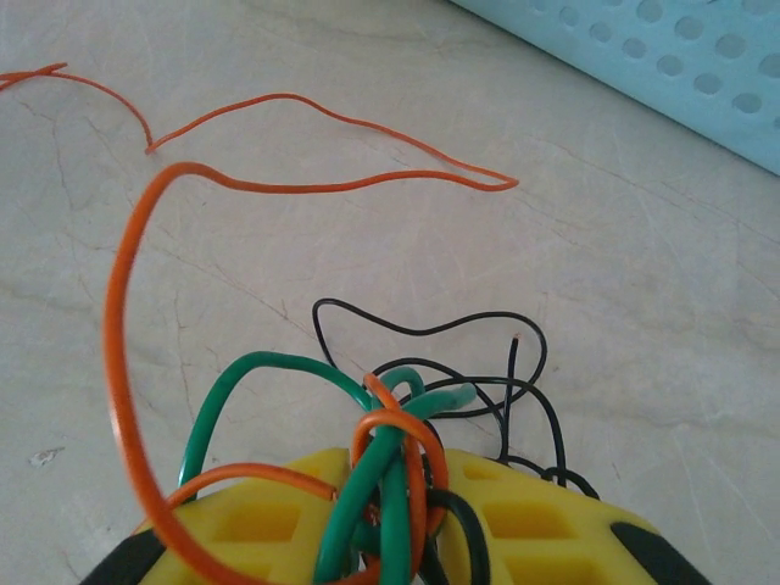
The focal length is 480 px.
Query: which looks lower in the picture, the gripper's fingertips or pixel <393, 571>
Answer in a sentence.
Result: In the picture, pixel <393, 571> appears lower than the gripper's fingertips.
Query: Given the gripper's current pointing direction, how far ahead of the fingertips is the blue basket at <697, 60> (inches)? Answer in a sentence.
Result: In the pointing direction, the distance still to close between the jaws and the blue basket at <697, 60> is 4.6 inches.
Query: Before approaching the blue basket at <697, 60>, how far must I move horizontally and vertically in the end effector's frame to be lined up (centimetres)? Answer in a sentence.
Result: To line the gripper up with the blue basket at <697, 60> in its own frame, it should move 10.7 centimetres right and 7.3 centimetres up.
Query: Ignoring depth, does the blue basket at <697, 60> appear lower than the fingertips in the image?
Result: No.
